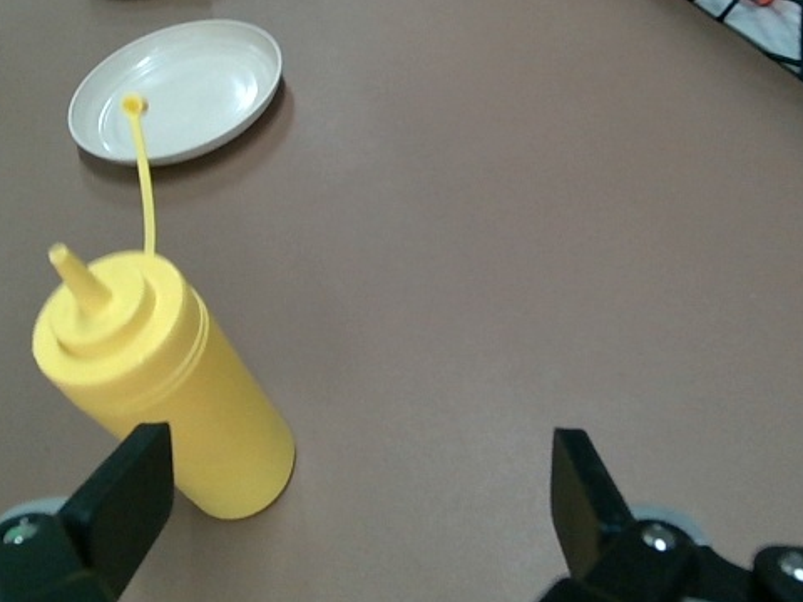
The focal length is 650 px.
Operator: Tell me the sideways distance I'd have to cover to line up with the yellow squeeze bottle.
Robot: left by 9.3 centimetres
Operator: how far forward must the claw go to be level with the yellow squeeze bottle
Robot: approx. 7.7 centimetres
